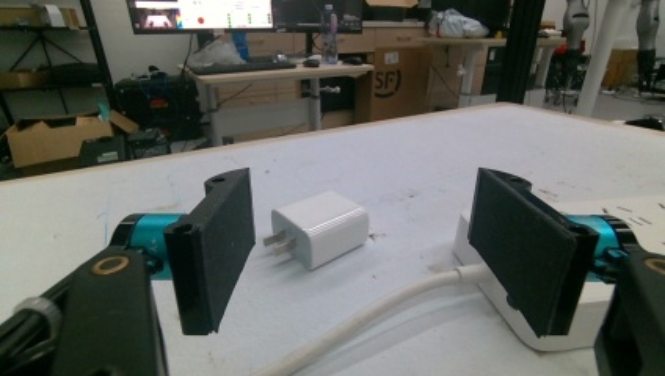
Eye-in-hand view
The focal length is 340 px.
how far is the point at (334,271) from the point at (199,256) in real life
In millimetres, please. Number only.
147
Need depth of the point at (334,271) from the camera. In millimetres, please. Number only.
212
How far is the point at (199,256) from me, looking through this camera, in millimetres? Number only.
73
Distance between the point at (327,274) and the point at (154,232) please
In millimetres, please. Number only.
143
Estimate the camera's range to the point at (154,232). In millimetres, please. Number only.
79
